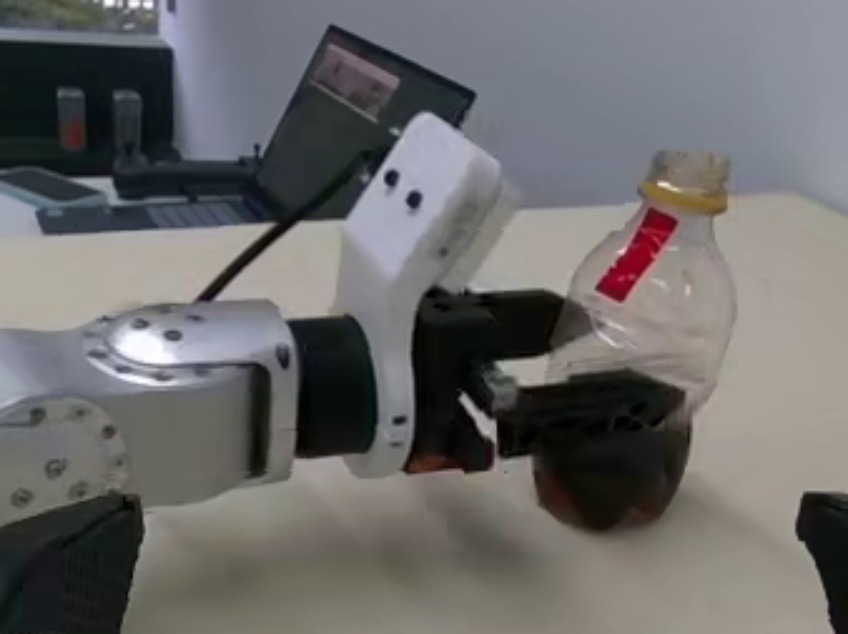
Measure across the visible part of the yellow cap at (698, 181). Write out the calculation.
Actual size ≈ 2.6 cm
Edges: (649, 177), (726, 184)
Apparent size = √((726 - 649)² + (184 - 177)²) = 77 px
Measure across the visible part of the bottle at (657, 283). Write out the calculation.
Actual size ≈ 14.1 cm
Edges: (586, 526), (697, 151)
Apparent size = √((697 - 586)² + (526 - 151)²) = 391 px
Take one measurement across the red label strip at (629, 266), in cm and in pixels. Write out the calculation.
Actual size ≈ 3.3 cm
Edges: (610, 296), (666, 213)
Apparent size = √((666 - 610)² + (296 - 213)²) = 100 px
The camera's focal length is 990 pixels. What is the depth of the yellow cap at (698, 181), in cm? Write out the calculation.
Distance from the camera = focal length · actual size / apparent size = 990 · 2.6 / 77 = 33.4 cm
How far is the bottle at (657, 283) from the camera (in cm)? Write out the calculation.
Distance from the camera = focal length · actual size / apparent size = 990 · 14.1 / 391 = 35.7 cm
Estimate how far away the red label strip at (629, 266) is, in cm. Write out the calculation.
Distance from the camera = focal length · actual size / apparent size = 990 · 3.3 / 100 = 32.7 cm
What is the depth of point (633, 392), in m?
0.34
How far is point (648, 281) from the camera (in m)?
0.33
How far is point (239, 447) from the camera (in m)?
0.30
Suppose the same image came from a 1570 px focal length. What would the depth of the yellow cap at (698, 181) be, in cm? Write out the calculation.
Distance from the camera = focal length · actual size / apparent size = 1570 · 2.6 / 77 = 53.0 cm
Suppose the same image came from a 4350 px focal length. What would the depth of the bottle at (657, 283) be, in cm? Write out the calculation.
Distance from the camera = focal length · actual size / apparent size = 4350 · 14.1 / 391 = 156.9 cm
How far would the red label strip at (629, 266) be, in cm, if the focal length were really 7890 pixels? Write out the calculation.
Distance from the camera = focal length · actual size / apparent size = 7890 · 3.3 / 100 = 260.4 cm
